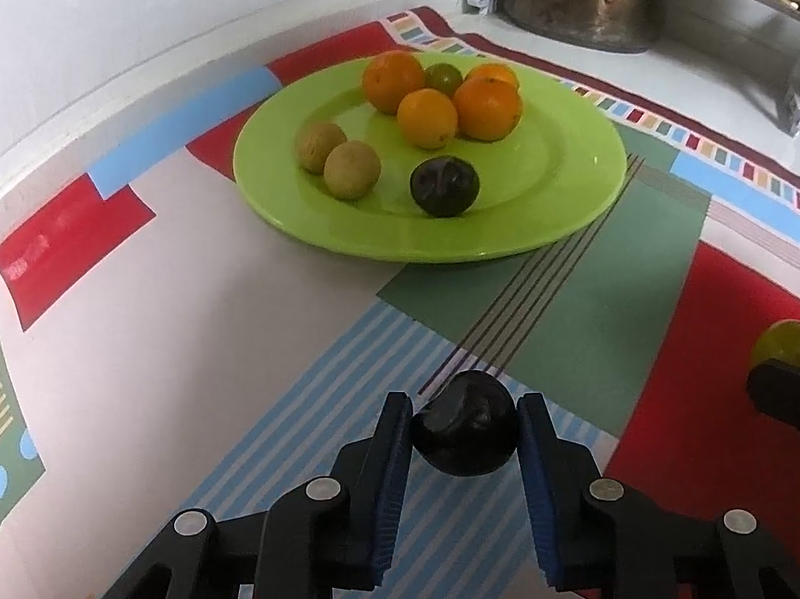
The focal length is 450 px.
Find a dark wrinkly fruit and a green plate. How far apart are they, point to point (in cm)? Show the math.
Dark wrinkly fruit: at (466, 433), depth ≈ 10.7 cm
Green plate: at (542, 206), depth ≈ 20.6 cm
Gap across the image ≈ 8.4 cm
Depth gap = 20.6 − 10.7 = 9.9 cm
Distance = √(gap across the image² + depth gap²) = √(8.4² + 9.9²) = 13.0 cm
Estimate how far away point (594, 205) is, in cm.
19.8
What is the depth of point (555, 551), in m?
0.068
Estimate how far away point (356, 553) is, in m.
0.064
